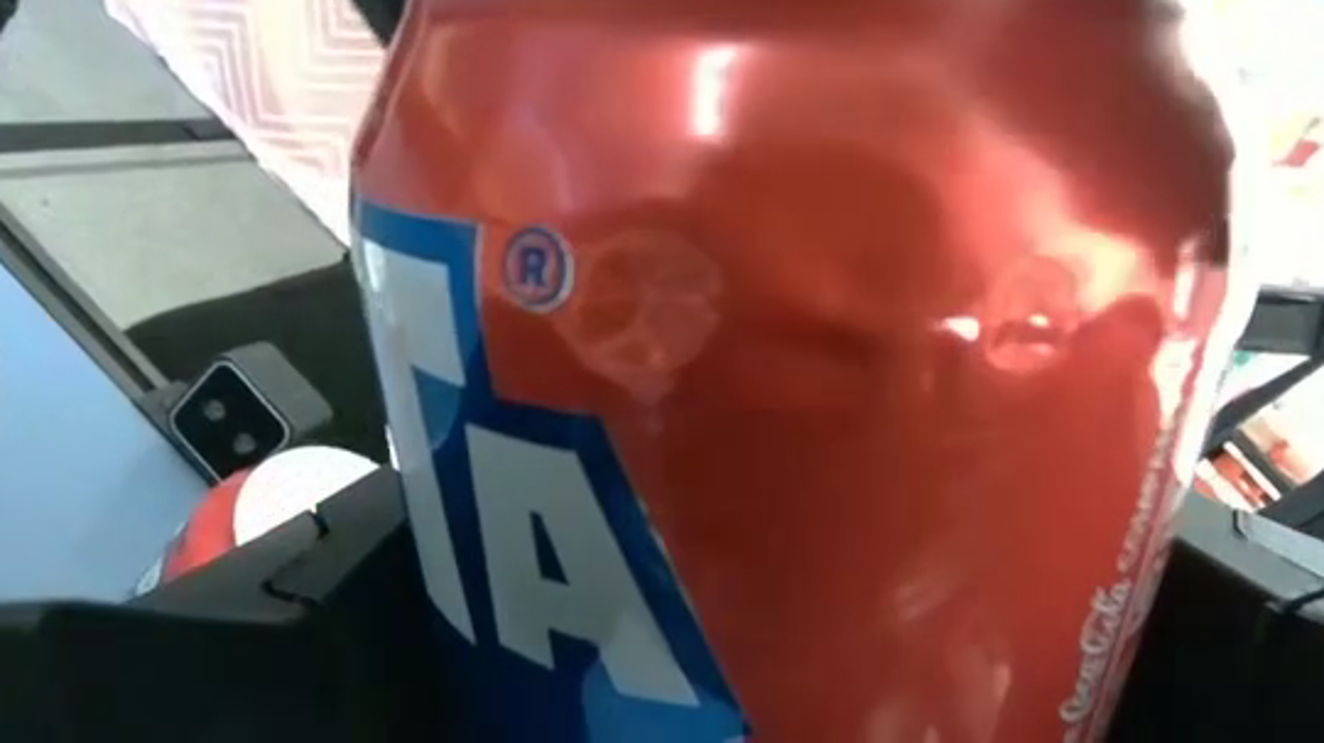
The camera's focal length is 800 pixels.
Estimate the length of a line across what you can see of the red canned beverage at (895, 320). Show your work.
Physical size ≈ 7.0 cm
Edge pixels: (371, 320), (1239, 320)
Size in pixels = 1239 - 371 = 868 px
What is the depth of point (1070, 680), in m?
0.064
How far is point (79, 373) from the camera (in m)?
0.326
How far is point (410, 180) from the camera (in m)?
0.061
